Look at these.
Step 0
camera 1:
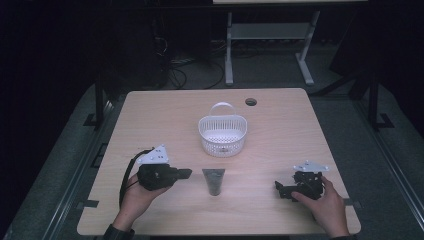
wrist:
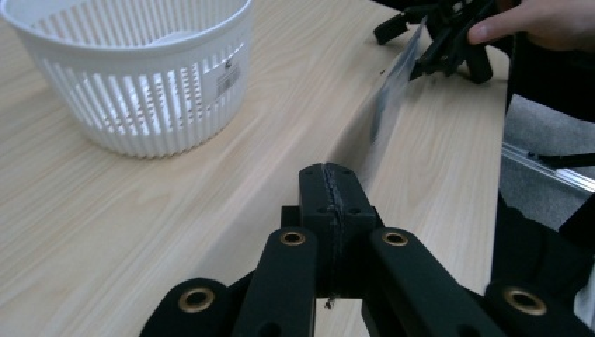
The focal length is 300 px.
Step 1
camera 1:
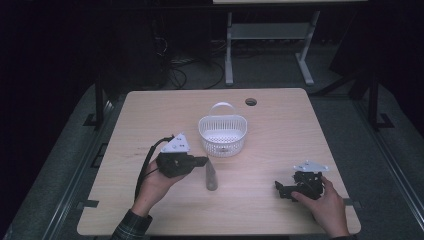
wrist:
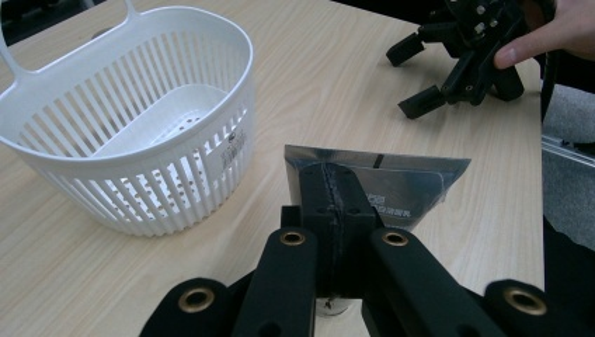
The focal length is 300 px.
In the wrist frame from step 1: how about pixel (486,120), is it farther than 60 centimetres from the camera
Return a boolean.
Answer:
false
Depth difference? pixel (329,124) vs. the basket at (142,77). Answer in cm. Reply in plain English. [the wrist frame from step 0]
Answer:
It's 12.0 centimetres farther away.
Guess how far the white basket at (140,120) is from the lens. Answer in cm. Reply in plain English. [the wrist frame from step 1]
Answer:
I'd estimate 26.3 centimetres.
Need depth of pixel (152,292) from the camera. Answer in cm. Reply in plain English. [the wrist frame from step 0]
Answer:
Approximately 18.2 centimetres.
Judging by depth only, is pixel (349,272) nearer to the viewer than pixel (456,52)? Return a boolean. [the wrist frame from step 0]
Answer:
true
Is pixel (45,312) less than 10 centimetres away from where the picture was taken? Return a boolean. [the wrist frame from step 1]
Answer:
false
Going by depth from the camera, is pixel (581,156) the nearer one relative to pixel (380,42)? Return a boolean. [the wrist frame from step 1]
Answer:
false
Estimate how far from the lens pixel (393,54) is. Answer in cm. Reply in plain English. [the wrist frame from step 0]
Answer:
Around 40.2 centimetres.
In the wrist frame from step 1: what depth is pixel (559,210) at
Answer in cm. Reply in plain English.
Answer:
101.0 centimetres, roughly.
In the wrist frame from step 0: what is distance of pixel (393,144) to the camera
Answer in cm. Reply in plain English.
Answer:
About 29.5 centimetres from the camera.
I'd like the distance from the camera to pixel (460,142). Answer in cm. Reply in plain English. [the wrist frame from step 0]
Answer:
Its depth is about 31.0 centimetres.
